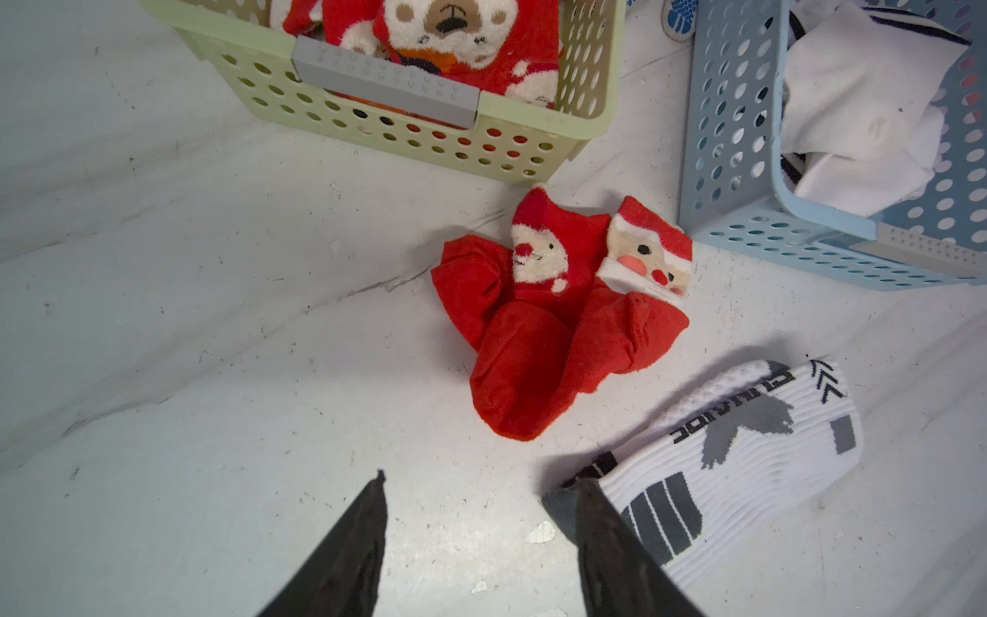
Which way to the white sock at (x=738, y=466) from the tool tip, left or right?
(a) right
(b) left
(a)
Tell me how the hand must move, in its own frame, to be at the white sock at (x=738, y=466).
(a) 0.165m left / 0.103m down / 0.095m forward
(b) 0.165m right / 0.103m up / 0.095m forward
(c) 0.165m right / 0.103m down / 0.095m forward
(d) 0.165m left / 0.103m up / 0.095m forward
(c)
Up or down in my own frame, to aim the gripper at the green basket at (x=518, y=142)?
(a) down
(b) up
(b)
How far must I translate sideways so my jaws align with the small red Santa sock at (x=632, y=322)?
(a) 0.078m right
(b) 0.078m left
(a)
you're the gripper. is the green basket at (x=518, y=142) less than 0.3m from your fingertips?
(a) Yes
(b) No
(a)
